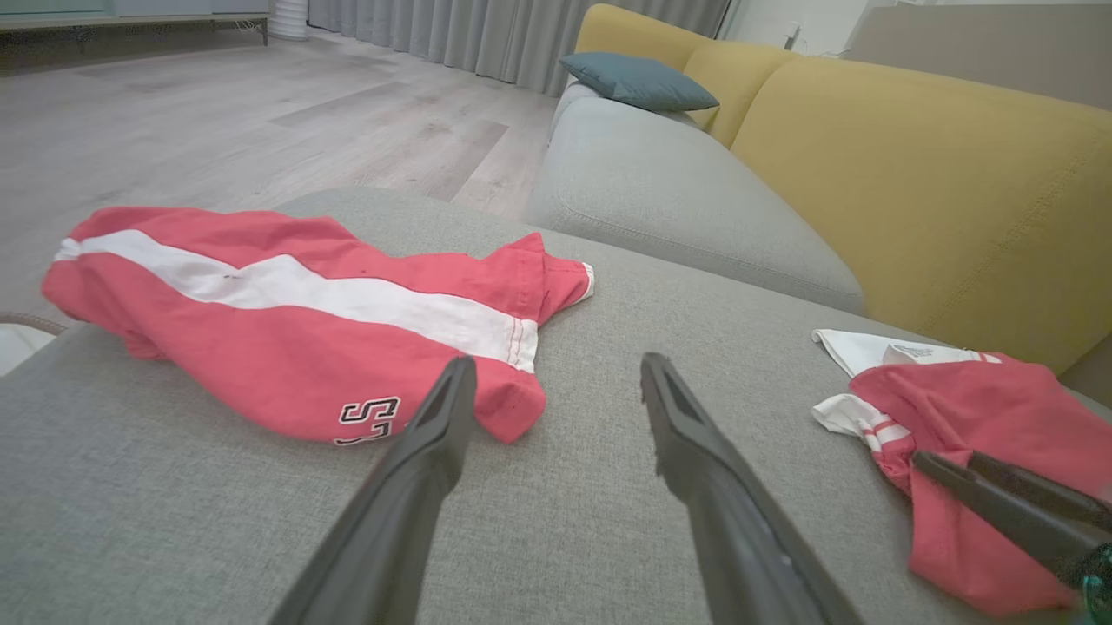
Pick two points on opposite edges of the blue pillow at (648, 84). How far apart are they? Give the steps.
Physical span ~ 65.7 cm
Opposite edges: (562, 59), (718, 105)
Apparent span = sqrt((718 - 562)**2 + (105 - 59)**2) = 163 px
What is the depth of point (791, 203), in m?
1.041
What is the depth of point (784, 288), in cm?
64.8
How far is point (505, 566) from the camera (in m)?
0.173
